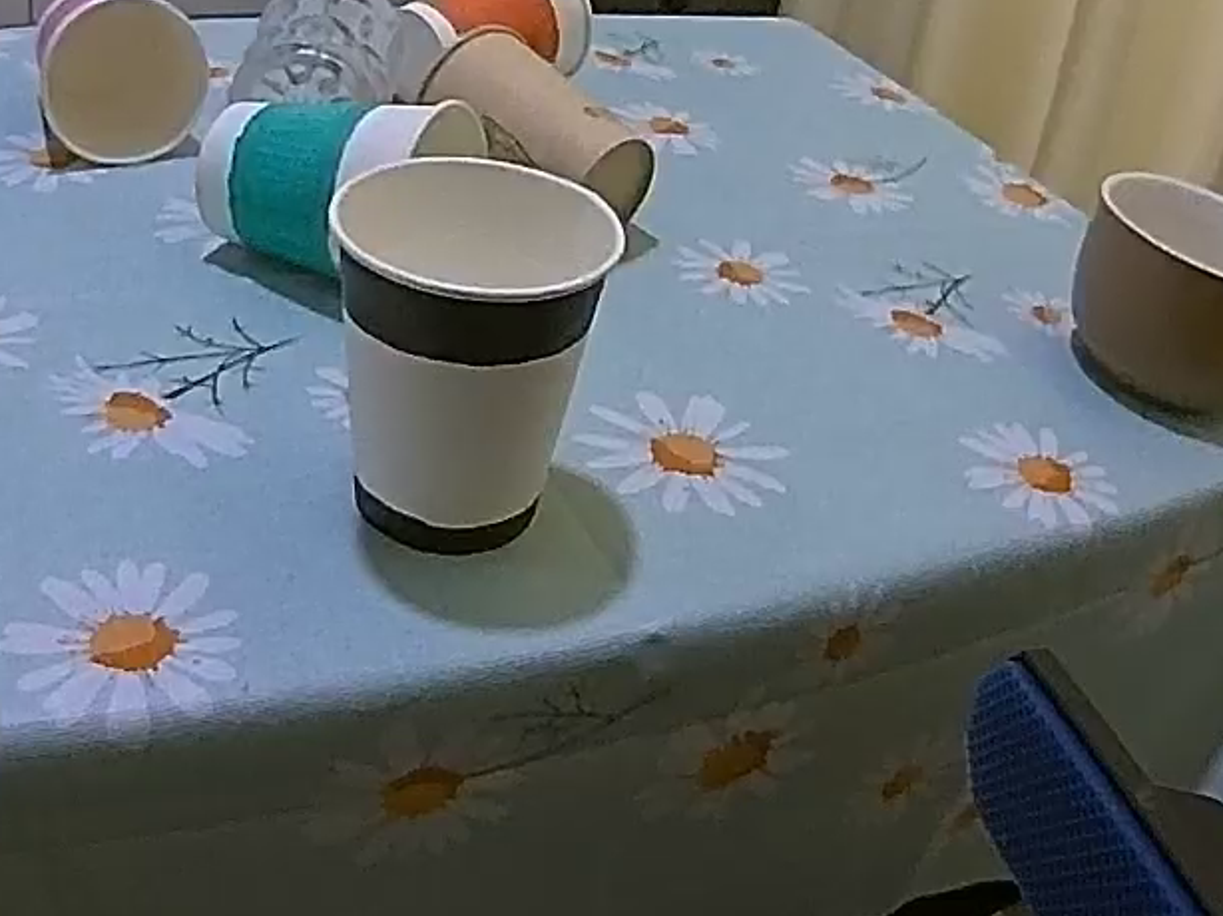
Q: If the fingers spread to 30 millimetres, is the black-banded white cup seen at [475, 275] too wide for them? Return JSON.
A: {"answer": true}
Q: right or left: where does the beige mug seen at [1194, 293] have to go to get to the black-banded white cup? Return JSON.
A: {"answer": "left"}
